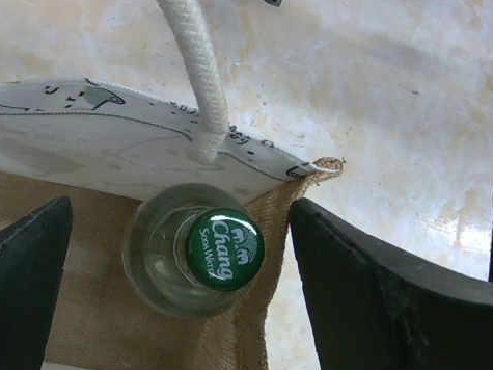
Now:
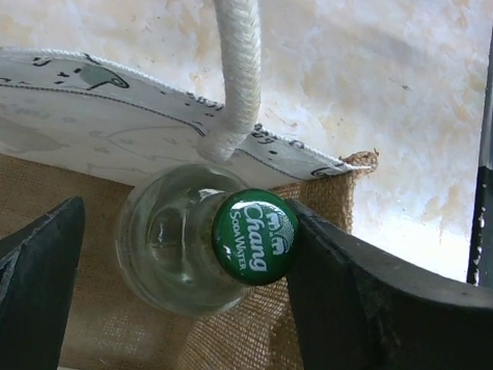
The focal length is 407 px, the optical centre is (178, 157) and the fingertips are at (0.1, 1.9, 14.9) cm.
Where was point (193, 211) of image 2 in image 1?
[175, 226]
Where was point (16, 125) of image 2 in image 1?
[38, 150]
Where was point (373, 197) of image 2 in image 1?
[384, 204]
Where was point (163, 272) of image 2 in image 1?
[160, 280]
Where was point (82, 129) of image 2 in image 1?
[94, 148]
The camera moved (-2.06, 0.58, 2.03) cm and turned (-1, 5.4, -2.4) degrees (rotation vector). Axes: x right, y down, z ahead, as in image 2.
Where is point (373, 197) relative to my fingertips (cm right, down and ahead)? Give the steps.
Same point in image 1: (384, 204)
Lens distortion: small
Without the rotation = (384, 204) rotated by (1, -5.4, 2.4) degrees = (336, 202)
Parallax in x = 336 − 373 = -37 px
Pixels from centre = 336 − 178 = 158 px
Depth = (focal length × move right − pixels from centre × move ahead) / parallax = (407 × (-2.06) − 158 × 2.03) / (-37) = (-838.42 − 320.74) / (-37) = -1159.16 / (-37) = 31.3 cm
Right of the camera = (x − centre x) × depth / focal length = (373 − 178) × 31.3 / 407 = 15.0 cm
Down from the camera = (y − centre y) × depth / focal length = (197 − 157) × 31.3 / 407 = 3.1 cm
Offset = (right, down, depth) − fingertips = (15.0, 3.1, 31.3) − (0.1, 1.9, 14.9) = (14.9, 1.2, 16.4) cm
Between the fingers? no
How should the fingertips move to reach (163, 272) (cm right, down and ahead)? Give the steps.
Same point in image 1: (160, 280)
Lens distortion: small
Without the rotation = (160, 280) rotated by (1, -5.4, 2.4) degrees = (116, 272)
Parallax in x = 116 − 163 = -47 px
Pixels from centre = 116 − 178 = -62 px
Depth = (focal length × move right − pixels from centre × move ahead) / parallax = (407 × (-2.06) − (-62) × 2.03) / (-47) = (-838.42 − (-125.86)) / (-47) = -712.56 / (-47) = 15.2 cm
Right of the camera = (x − centre x) × depth / focal length = (163 − 178) × 15.2 / 407 = -0.6 cm
Down from the camera = (y − centre y) × depth / focal length = (272 − 157) × 15.2 / 407 = 4.3 cm
Offset = (right, down, depth) − fingertips = (-0.6, 4.3, 15.2) − (0.1, 1.9, 14.9) = (-0.7, 2.4, 0.3) cm
Between the fingers? maybe
